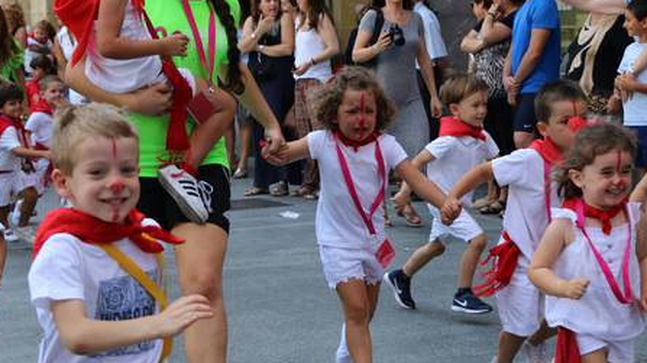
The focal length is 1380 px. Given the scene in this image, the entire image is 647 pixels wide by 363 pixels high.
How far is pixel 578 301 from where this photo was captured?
4.88 m

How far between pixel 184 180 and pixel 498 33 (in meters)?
6.73

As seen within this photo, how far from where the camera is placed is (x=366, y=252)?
19.5 feet

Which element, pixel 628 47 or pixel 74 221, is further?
pixel 628 47

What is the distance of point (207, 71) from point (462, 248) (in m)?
5.00

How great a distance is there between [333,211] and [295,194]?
7109 mm

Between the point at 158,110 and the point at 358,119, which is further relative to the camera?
the point at 358,119

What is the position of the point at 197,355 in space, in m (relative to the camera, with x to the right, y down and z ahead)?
(-0.46, 0.63, 4.98)

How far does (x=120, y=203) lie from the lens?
3.56 metres

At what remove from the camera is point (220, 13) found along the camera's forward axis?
519 centimetres

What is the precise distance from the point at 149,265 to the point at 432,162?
439cm

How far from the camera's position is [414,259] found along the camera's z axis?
7782 millimetres

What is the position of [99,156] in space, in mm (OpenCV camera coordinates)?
(-570, -62, 3515)

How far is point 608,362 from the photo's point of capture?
490cm

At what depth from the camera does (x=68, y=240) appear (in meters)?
3.54

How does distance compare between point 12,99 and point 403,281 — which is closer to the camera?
point 403,281

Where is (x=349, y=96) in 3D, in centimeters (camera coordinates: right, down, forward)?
(11, -36, 590)

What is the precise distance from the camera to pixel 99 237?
3.57m

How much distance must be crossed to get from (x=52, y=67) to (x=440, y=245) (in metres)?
5.98

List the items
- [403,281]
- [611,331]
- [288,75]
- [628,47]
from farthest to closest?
[288,75] > [628,47] > [403,281] > [611,331]

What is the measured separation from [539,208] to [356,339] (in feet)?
3.24

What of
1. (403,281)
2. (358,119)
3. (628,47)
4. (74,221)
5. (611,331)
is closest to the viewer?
(74,221)

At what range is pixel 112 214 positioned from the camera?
3557mm
